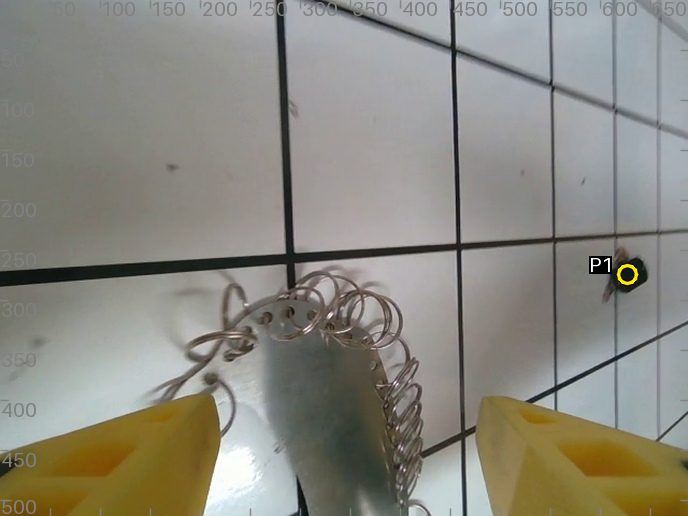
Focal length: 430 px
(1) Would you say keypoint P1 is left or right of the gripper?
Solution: right
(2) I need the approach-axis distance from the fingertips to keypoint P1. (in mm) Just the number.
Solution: 228
